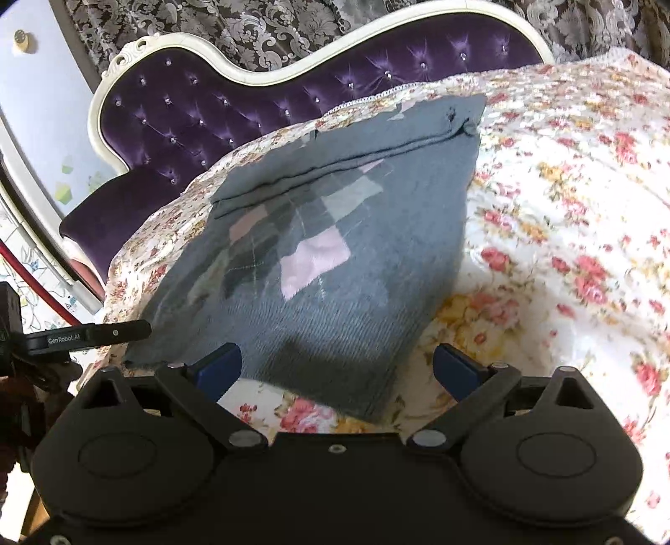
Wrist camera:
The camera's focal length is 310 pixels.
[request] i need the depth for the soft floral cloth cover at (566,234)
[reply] That's 19.6 cm.
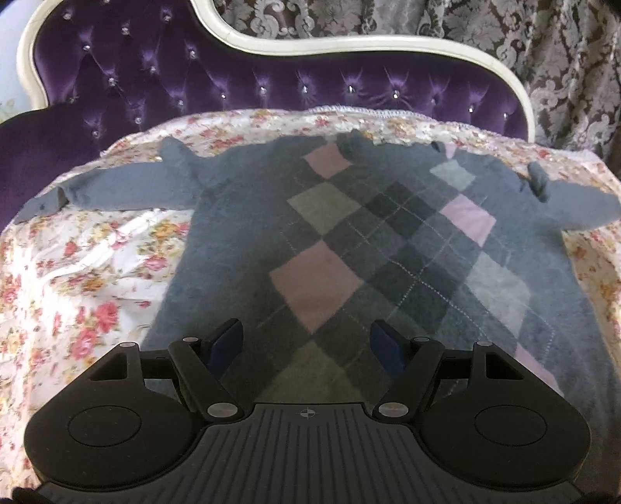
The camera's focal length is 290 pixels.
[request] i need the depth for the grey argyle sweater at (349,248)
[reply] That's 21.6 cm.
